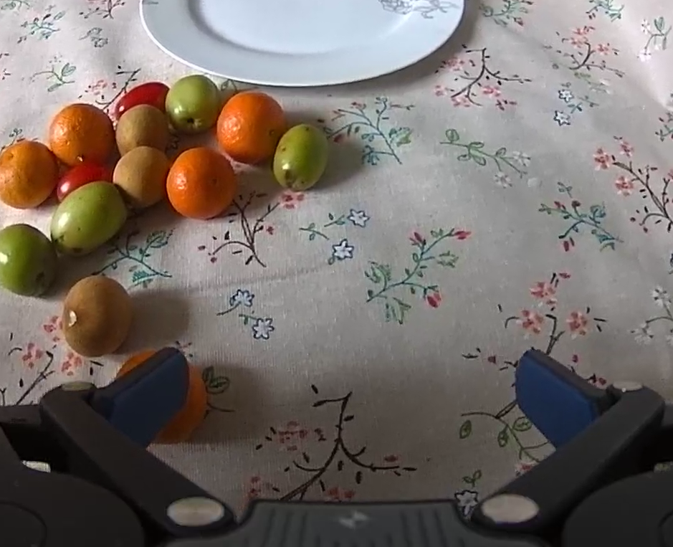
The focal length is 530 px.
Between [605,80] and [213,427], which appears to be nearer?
[213,427]

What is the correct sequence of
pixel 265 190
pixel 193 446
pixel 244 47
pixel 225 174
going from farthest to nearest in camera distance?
1. pixel 244 47
2. pixel 265 190
3. pixel 225 174
4. pixel 193 446

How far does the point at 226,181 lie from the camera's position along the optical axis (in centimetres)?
21.6

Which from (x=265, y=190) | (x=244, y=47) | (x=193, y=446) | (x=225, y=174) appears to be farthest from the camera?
(x=244, y=47)

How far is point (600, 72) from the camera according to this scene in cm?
28.5

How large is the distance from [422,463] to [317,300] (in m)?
0.07

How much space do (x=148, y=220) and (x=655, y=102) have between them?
0.30 metres

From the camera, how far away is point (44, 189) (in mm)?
219

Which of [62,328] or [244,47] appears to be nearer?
[62,328]

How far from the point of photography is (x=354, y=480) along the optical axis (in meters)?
0.17

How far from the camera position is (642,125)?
259 mm

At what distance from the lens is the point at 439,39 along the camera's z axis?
274 mm

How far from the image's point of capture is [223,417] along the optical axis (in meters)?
0.18

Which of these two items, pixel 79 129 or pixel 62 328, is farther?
pixel 79 129

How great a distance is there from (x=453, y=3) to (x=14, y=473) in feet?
1.06

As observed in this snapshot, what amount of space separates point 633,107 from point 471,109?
0.10m

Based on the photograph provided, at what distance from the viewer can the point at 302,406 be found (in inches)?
7.39

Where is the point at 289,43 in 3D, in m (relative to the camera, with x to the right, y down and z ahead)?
(-0.027, -0.129, 0.281)

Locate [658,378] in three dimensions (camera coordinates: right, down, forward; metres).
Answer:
(0.133, 0.046, 0.190)

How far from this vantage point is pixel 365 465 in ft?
0.58

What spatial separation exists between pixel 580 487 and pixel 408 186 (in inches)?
7.41

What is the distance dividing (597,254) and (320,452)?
0.15m

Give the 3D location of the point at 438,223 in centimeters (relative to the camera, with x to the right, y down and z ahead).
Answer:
(4.4, -2.2, 22.9)
